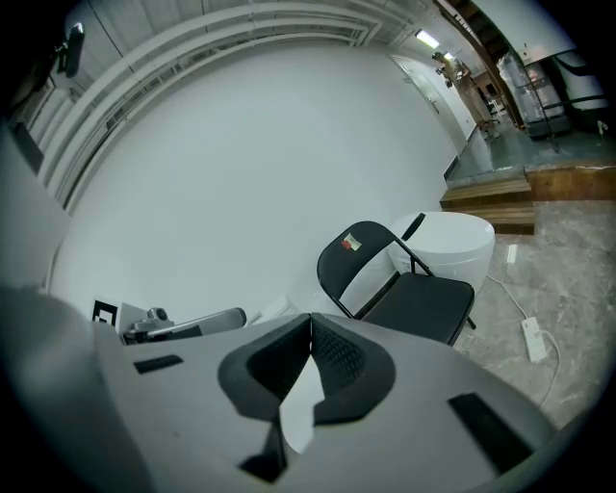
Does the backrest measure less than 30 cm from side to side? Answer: Yes.
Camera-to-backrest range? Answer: Roughly 67.5 cm.
